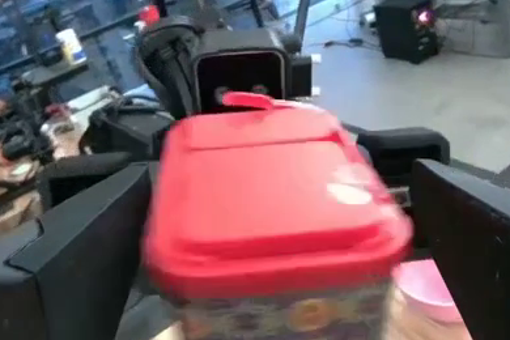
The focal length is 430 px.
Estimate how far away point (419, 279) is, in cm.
63.7
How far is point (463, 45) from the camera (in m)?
3.57
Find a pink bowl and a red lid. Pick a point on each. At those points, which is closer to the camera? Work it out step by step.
Pink bowl: pixel (417, 277), depth ≈ 63.8 cm
Red lid: pixel (277, 221), depth ≈ 7.3 cm
Compare the depths: 7.3 < 63.8
Closer to the camera: red lid
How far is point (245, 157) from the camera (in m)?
0.09
